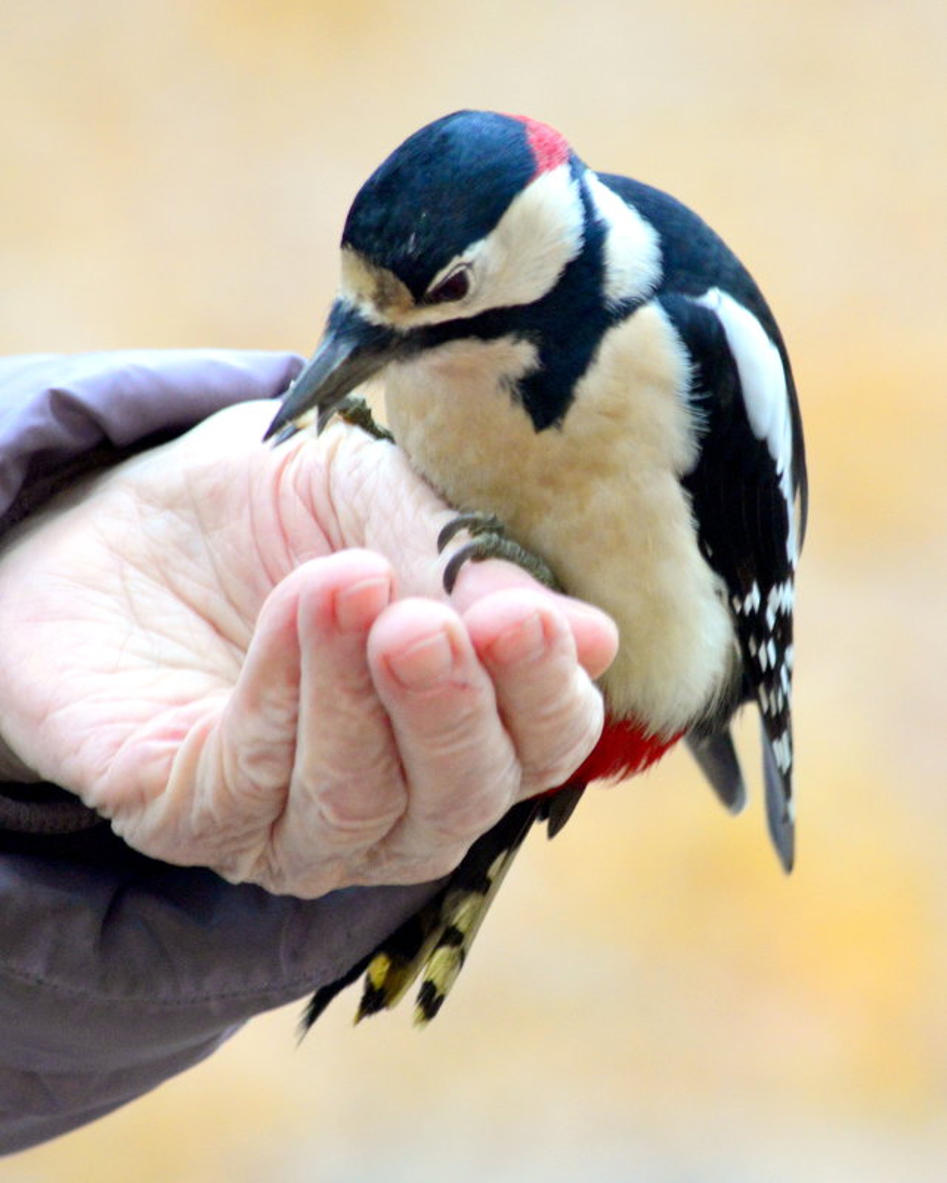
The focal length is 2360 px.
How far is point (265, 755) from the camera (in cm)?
29.3
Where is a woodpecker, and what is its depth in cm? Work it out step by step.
Position in the image: (578, 451)
Endpoints: (511, 118), (785, 864)
Size in pixels = √((785 - 511)² + (864 - 118)²) = 795 px
True size ≈ 11.8 cm
Distance = focal length · true size / size in pixels = 2360 · 11.8 / 795 = 35.0 cm
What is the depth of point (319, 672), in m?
0.280
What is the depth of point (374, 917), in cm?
35.6
